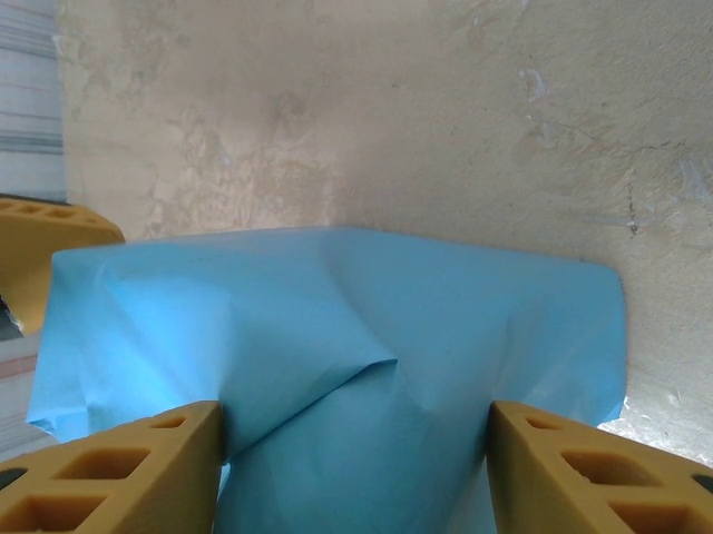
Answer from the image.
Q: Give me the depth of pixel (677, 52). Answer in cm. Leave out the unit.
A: 15.2
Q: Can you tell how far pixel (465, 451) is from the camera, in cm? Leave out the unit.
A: 8.6
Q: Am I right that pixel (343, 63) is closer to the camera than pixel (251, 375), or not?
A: no
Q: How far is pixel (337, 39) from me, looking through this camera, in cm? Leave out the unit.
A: 24.5
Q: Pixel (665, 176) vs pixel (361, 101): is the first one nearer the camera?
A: yes
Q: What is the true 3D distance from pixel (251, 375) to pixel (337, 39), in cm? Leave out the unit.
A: 21.6
